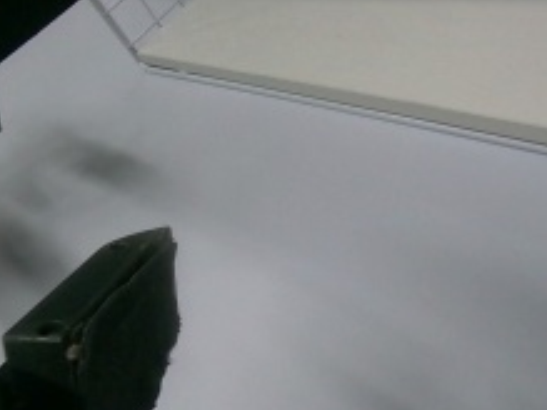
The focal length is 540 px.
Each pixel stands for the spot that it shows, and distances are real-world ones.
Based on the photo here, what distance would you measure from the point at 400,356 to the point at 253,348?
0.185 feet

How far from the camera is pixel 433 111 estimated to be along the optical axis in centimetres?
22.5

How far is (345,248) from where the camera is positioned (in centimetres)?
21.2

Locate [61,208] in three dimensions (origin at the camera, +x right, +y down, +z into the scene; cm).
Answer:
(-12.2, 0.3, 32.6)

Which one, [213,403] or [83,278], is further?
[213,403]

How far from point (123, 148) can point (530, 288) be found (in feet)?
0.829

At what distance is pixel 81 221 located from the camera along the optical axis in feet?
1.012

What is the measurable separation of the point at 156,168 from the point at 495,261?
0.195 metres

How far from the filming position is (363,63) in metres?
0.265

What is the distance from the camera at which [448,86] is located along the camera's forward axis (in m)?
0.228

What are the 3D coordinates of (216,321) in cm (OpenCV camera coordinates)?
(-2.2, 4.6, 21.7)

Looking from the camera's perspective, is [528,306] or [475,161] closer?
[528,306]

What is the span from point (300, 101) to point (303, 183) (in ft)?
0.197

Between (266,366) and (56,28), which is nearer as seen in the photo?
(266,366)

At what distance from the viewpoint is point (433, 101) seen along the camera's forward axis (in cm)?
22.5

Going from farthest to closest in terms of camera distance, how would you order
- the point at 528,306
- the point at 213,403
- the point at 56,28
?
1. the point at 56,28
2. the point at 213,403
3. the point at 528,306

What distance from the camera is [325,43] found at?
292 mm

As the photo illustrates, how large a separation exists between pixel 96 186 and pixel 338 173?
155 mm

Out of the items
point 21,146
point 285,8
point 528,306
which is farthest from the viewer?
point 21,146

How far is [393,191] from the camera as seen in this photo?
220 mm

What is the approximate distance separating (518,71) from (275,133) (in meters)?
0.120

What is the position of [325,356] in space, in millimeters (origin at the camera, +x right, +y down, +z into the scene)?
(18, 52, 184)

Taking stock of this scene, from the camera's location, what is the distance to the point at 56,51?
0.509m
